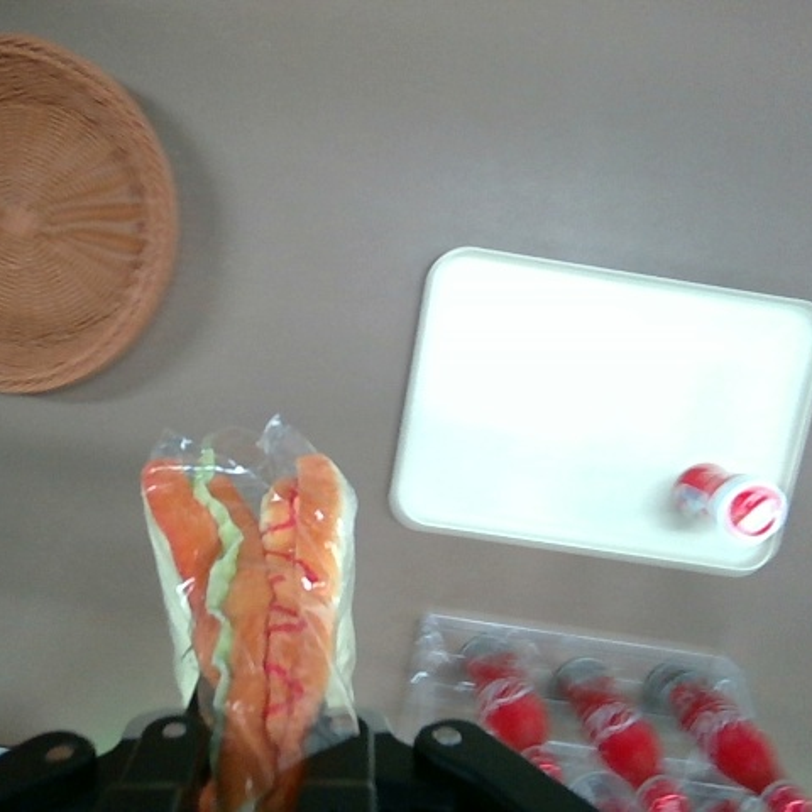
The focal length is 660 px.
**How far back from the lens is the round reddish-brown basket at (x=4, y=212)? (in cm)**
~58.6 centimeters.

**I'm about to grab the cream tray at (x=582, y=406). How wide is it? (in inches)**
~10.7 inches.

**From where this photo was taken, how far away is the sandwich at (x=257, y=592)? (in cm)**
~13.5 centimeters.

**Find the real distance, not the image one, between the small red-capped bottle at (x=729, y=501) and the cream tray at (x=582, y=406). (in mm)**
~148 millimeters.

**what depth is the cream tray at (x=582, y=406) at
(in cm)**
~62.6 centimeters.

